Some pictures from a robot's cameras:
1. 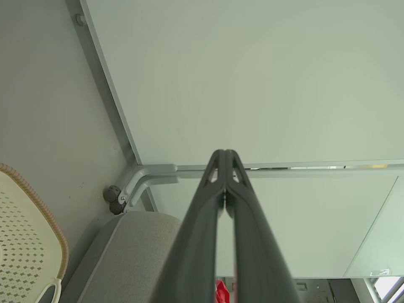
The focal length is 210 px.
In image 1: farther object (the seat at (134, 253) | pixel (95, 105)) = Pixel (95, 105).
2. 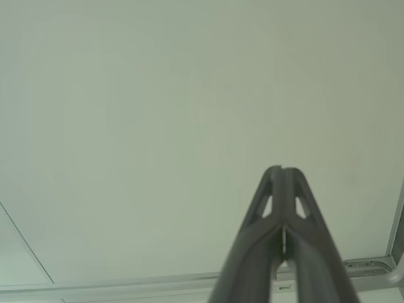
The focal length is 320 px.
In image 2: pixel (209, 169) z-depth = 88 centimeters.
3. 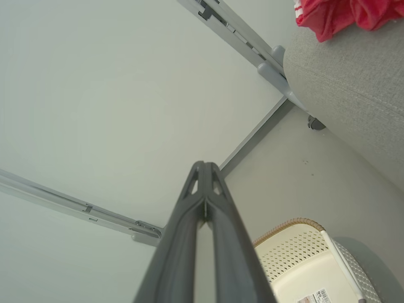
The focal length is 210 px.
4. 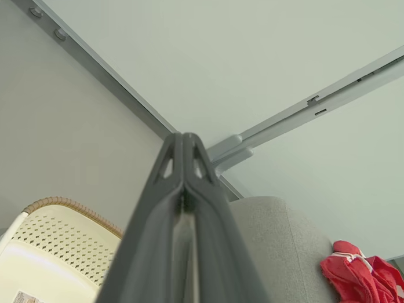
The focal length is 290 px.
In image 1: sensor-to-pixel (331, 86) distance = 64 centimeters.
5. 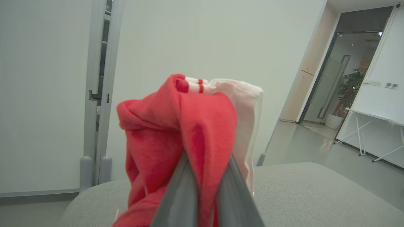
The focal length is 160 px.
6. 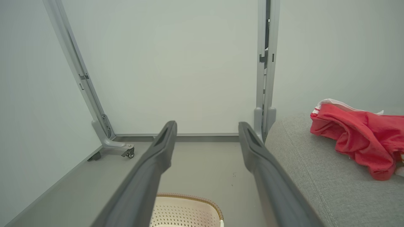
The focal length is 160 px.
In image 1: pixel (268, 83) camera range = 67 centimeters.
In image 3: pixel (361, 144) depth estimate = 28 centimeters.
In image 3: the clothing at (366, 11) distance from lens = 20 centimeters.
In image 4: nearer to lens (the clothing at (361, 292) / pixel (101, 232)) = Pixel (101, 232).
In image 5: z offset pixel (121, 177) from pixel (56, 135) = 15 centimeters.
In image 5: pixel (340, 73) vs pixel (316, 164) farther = Pixel (340, 73).
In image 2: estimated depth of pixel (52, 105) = 83 centimeters.
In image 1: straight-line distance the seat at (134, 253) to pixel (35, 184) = 32 centimeters.
